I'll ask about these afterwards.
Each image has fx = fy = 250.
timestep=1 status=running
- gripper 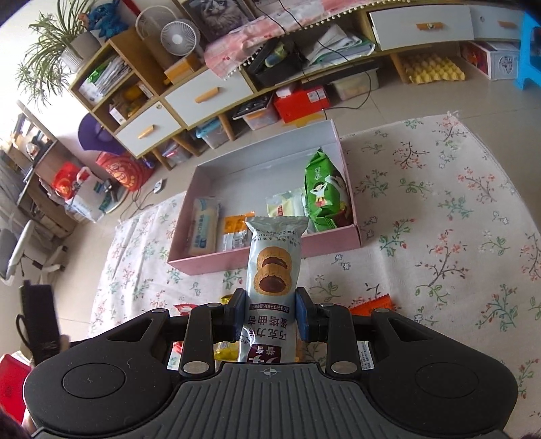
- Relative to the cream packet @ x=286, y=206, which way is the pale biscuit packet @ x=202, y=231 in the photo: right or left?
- left
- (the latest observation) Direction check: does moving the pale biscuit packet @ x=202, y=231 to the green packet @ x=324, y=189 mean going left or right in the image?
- right
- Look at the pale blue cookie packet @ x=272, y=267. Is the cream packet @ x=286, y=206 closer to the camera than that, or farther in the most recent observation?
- farther
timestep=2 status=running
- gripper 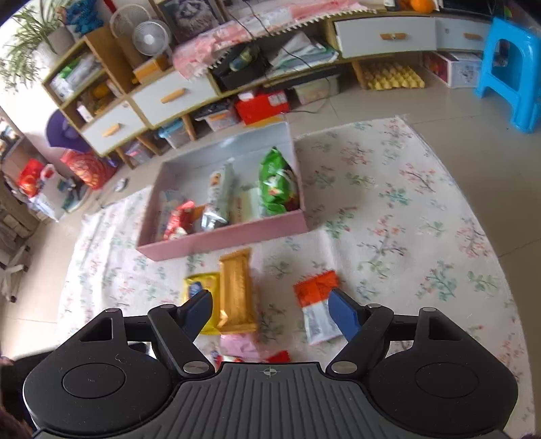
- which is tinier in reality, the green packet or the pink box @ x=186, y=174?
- the green packet
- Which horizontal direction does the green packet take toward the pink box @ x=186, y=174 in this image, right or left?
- left
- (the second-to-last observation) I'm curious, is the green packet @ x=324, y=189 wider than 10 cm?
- no
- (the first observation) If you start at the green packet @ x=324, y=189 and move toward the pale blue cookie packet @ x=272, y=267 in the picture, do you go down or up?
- down
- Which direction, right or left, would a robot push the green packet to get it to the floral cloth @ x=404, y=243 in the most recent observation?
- right
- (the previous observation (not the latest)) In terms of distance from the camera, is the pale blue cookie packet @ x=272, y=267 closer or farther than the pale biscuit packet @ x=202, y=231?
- closer
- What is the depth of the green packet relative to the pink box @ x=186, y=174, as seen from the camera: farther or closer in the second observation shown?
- closer
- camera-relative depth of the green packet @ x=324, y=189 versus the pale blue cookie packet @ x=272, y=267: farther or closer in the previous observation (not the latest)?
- farther
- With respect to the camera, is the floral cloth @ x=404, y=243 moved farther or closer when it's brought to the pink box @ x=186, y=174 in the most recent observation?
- farther
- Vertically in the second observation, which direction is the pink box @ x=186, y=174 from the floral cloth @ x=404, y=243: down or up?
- up
